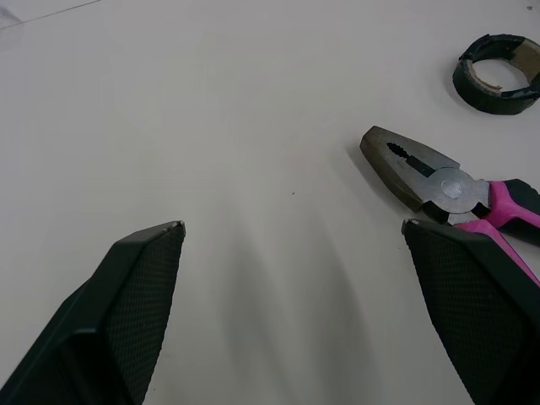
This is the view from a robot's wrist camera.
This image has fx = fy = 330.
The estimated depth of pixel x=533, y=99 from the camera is 159 mm.
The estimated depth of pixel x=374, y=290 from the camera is 139 mm.
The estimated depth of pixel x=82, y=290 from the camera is 62 mm.
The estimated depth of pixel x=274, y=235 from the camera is 154 mm.
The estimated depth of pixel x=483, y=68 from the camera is 186 mm.
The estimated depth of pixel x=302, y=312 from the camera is 139 mm.
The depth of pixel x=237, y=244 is 154 mm.
